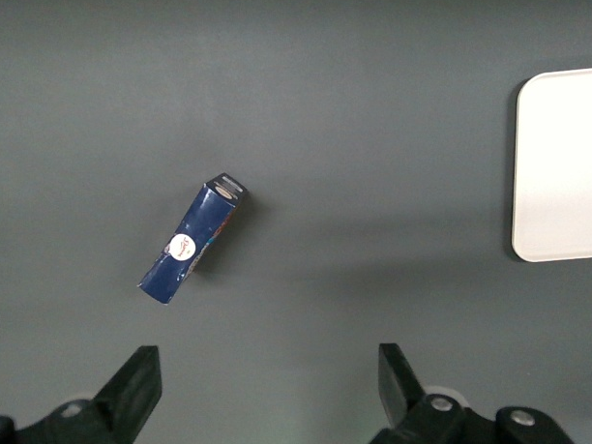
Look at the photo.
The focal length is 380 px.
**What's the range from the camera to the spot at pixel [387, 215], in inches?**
20.7 in

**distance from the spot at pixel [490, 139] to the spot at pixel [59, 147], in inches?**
22.5 in

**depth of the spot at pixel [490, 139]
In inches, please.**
19.6 in

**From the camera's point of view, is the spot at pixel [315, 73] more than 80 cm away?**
nope

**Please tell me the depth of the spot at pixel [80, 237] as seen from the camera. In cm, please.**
52.4 cm

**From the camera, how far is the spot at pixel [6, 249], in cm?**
52.7 cm

